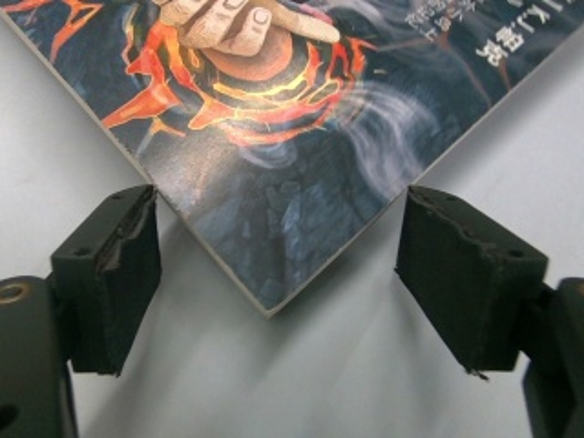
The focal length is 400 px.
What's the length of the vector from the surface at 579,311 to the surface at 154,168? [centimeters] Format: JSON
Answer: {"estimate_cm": 8.6}
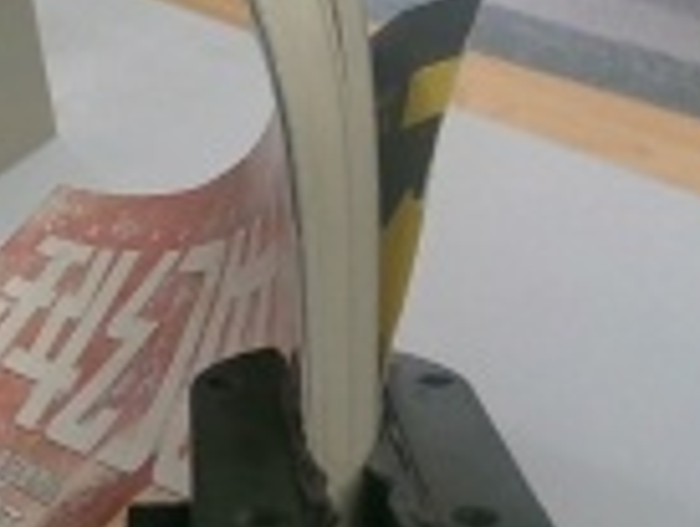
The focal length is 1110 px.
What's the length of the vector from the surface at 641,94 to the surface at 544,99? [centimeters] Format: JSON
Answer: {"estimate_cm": 123.8}
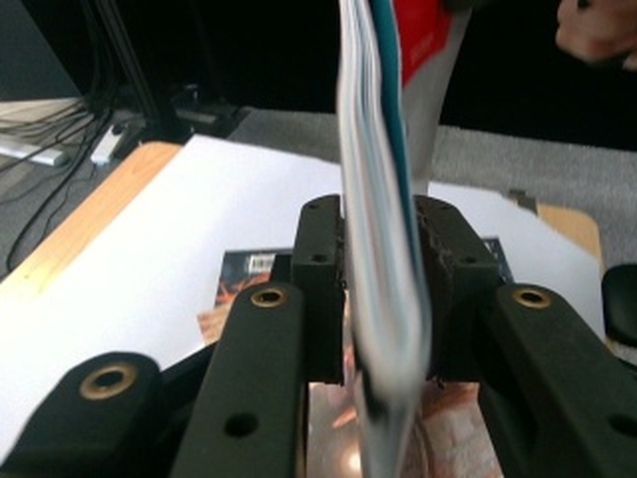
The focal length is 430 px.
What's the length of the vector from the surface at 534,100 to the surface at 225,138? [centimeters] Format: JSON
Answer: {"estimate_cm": 117.9}
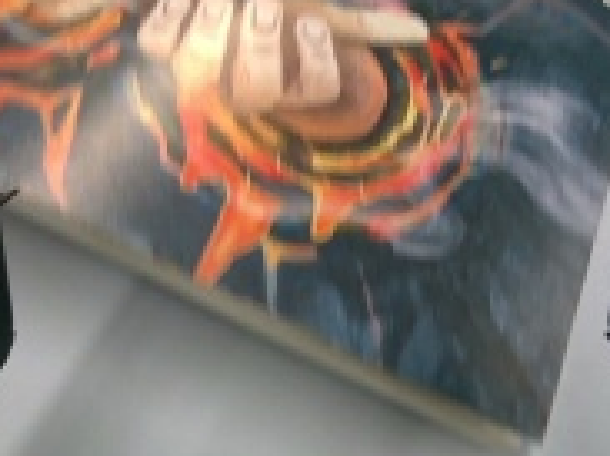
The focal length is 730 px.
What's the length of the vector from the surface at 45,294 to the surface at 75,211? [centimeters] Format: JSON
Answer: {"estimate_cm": 2.9}
